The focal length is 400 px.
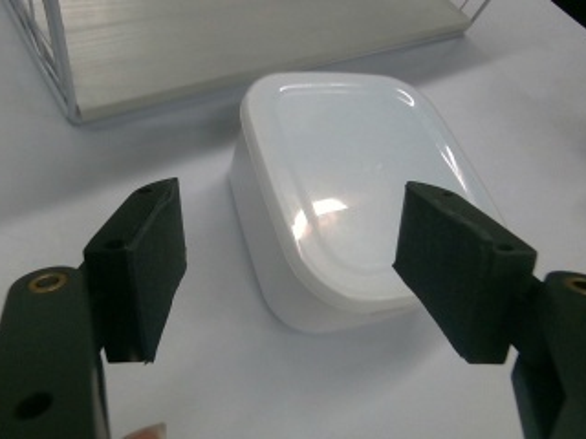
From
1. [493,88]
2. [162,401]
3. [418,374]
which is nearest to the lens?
[162,401]

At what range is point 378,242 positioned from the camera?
17.2cm

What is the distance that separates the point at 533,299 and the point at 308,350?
13.5cm

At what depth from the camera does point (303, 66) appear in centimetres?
30.3

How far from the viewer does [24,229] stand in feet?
0.592

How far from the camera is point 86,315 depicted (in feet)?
0.205

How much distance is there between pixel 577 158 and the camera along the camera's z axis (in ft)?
1.227

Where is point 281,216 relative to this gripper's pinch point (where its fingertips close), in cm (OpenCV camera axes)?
(-0.2, 0.3, 5.6)

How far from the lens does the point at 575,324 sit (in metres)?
0.066

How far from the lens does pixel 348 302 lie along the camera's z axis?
155 mm

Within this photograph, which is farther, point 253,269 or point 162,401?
point 253,269

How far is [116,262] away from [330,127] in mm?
145

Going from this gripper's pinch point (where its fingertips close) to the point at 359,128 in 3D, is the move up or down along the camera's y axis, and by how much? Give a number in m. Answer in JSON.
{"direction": "up", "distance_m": 0.041}

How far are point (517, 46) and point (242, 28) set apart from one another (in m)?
0.330

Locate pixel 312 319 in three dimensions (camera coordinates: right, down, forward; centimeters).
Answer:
(0.9, 4.6, 18.5)

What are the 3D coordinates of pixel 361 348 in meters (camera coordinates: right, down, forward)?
(0.035, 0.067, 0.208)

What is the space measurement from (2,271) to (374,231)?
0.165 meters

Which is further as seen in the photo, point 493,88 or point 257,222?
point 493,88

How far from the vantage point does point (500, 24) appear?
47.0 cm

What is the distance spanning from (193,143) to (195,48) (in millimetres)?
73

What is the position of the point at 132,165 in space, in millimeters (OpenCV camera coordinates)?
(-91, -31, 219)

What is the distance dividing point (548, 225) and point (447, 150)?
15.5 centimetres

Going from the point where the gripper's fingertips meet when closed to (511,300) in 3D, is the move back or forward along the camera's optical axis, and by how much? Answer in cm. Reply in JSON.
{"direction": "back", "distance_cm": 2.6}

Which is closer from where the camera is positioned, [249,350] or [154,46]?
[249,350]

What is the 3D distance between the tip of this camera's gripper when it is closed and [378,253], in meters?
0.074

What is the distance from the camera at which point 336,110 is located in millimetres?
205

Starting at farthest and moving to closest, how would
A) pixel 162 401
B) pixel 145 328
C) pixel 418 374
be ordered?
pixel 418 374 > pixel 162 401 > pixel 145 328
